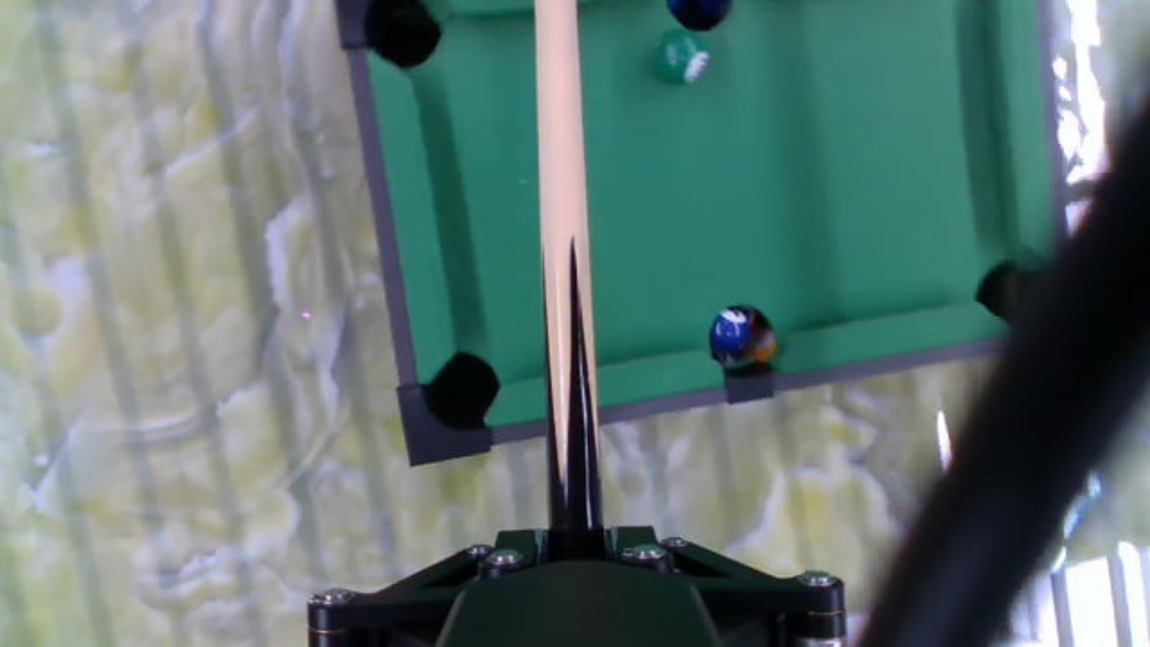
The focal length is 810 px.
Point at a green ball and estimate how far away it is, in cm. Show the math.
Position in the image: (680, 54)
Opposite edges: (658, 46), (703, 69)
Size in pixels = √((703 − 658)² + (69 − 46)²) = 51 px
Actual size ≈ 2.4 cm
Distance from the camera = focal length × actual size ÷ size in pixels = 810 × 2.4 ÷ 51 = 38.1 cm
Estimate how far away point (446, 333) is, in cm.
38.5
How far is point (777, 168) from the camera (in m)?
0.413
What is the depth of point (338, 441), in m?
0.454
